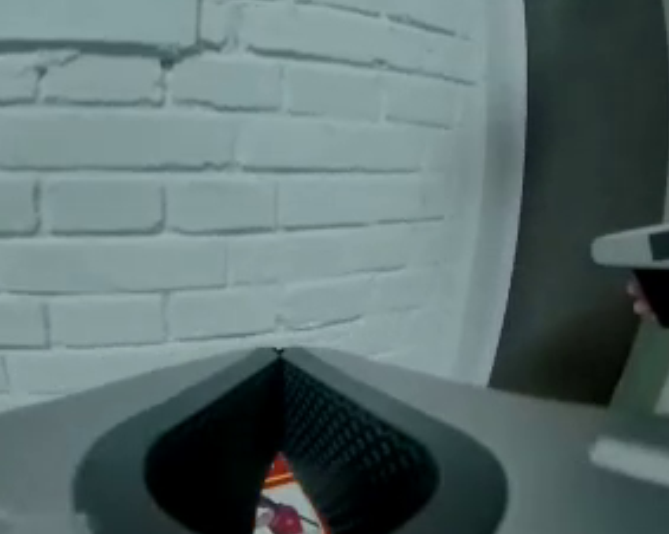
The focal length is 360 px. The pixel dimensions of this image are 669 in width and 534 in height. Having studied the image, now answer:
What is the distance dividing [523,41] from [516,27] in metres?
0.023

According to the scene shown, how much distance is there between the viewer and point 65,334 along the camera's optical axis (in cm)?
31.4

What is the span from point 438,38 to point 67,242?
1.623ft

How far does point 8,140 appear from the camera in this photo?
22.4cm

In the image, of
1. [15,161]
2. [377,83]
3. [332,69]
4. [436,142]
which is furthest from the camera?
[436,142]

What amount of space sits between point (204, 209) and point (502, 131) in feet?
1.360

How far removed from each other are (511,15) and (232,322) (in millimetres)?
556

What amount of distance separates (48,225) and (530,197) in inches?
23.46

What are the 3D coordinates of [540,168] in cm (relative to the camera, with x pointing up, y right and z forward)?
(12.1, 29.2, 47.2)

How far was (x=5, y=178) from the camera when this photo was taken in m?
0.235

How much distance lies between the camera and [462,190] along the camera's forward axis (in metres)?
0.491

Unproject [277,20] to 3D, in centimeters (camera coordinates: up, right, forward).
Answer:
(24.8, -5.0, 30.0)

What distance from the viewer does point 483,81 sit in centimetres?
44.8

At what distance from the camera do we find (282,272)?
40.3 centimetres

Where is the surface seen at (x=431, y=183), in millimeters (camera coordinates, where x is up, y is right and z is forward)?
(105, 128, 461)

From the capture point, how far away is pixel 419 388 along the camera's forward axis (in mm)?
96

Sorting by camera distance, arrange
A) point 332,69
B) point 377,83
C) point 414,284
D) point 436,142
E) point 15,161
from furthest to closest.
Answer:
1. point 414,284
2. point 436,142
3. point 377,83
4. point 332,69
5. point 15,161

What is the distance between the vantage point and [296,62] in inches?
12.82

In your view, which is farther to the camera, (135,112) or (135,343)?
(135,343)

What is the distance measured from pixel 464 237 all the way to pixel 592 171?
191mm

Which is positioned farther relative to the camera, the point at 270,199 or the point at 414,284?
the point at 414,284

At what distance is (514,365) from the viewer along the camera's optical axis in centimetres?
56.4
